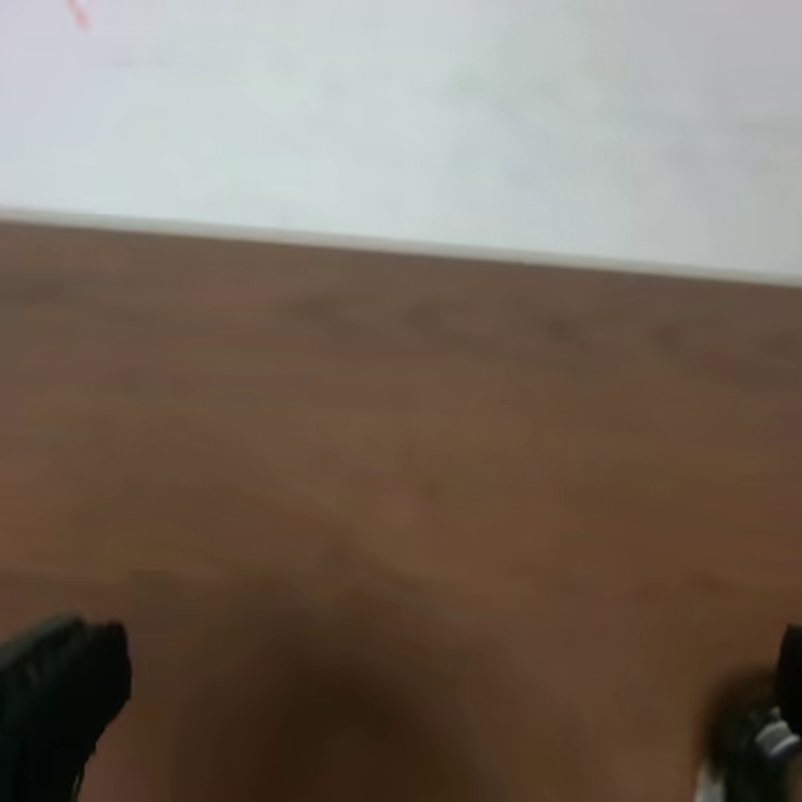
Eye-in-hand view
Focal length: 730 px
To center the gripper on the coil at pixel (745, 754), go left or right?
Right.
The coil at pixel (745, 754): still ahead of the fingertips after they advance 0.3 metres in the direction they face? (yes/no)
No.
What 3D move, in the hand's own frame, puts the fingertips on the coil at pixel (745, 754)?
Right 0.132 metres, down 0.218 metres, forward 0.154 metres.
